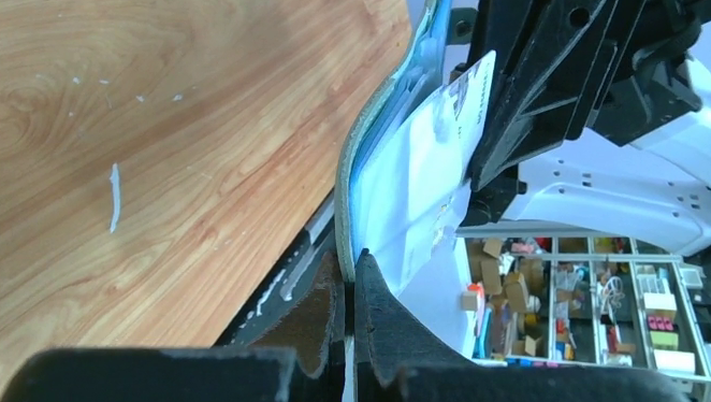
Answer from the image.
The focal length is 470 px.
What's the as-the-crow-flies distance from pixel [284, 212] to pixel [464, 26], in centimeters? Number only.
18.7
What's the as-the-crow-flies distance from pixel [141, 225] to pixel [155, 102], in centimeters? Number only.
6.7
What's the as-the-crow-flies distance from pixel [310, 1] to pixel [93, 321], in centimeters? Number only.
31.4
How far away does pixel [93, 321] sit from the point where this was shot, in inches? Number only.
8.4
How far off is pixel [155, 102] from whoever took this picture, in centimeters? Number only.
25.1
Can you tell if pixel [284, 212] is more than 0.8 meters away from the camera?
No.
